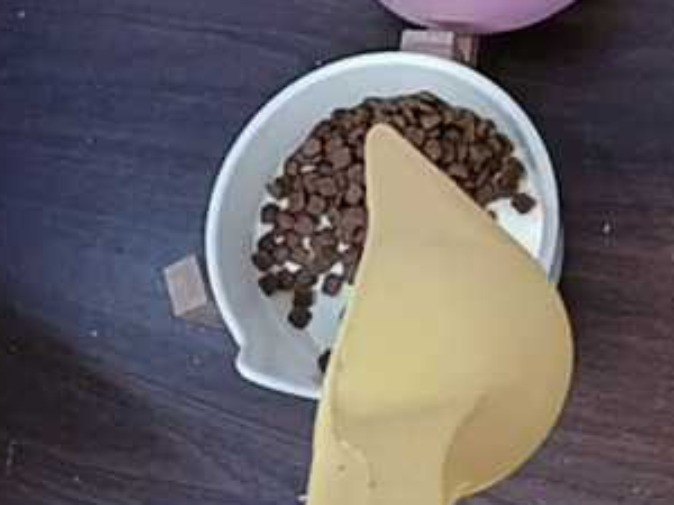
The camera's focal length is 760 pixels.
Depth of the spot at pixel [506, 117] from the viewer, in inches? 10.1 in
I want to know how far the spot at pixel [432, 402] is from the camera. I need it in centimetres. 12.4 cm
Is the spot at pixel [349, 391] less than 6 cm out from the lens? no
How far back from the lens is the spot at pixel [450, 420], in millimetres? 123 mm
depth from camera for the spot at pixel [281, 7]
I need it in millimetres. 356 mm
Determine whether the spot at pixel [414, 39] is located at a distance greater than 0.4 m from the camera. no
